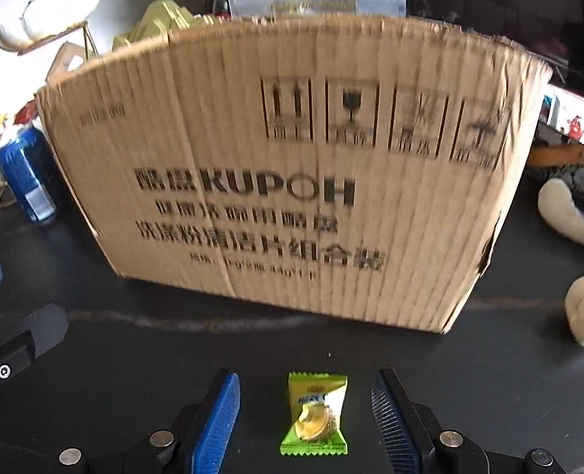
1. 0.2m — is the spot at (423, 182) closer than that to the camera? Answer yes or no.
Yes.
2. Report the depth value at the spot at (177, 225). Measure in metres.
0.160m.
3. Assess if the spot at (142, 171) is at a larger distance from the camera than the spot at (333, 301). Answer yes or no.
No.
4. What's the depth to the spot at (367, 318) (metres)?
0.171m.
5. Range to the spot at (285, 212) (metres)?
0.135m.
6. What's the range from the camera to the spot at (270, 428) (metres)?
0.141m.
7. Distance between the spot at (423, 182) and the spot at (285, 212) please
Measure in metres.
0.057m.
